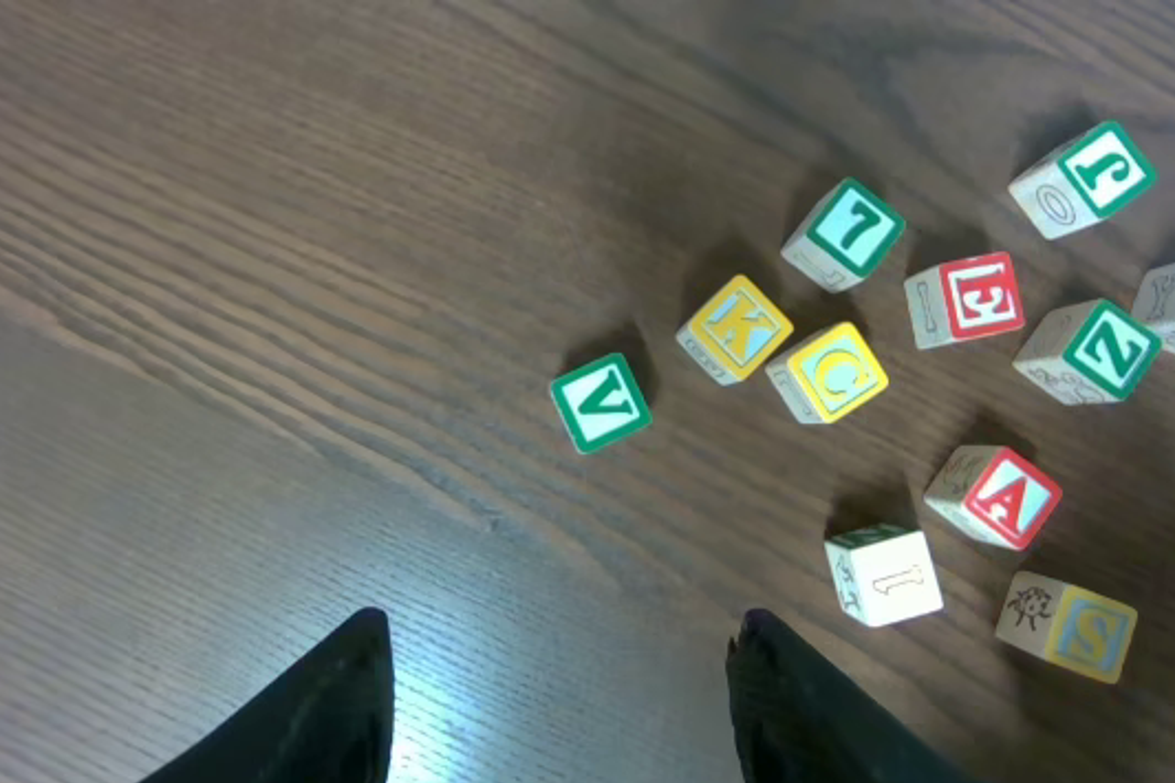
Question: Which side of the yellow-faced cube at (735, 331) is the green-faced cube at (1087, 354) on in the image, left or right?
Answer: Right.

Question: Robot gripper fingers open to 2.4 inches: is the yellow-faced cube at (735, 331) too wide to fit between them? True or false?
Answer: False.

